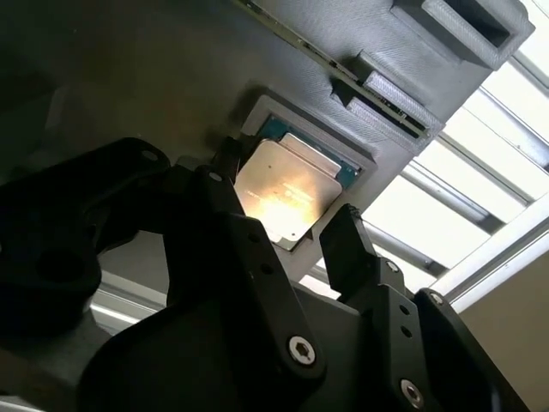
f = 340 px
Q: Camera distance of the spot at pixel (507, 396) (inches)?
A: That's 3.2 inches.
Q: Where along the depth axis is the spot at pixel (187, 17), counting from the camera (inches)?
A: About 4.8 inches from the camera.
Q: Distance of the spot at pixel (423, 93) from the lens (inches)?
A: 5.4 inches or so.
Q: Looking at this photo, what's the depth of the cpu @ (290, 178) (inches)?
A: I'd estimate 5.6 inches.
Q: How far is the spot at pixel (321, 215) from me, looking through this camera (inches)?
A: I'd estimate 6.2 inches.
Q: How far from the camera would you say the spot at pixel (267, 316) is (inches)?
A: I'd estimate 2.6 inches.
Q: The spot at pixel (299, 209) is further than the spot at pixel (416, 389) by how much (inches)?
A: That's about 3.3 inches.
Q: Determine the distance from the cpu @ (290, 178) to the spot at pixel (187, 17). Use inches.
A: About 2.8 inches, straight-line.
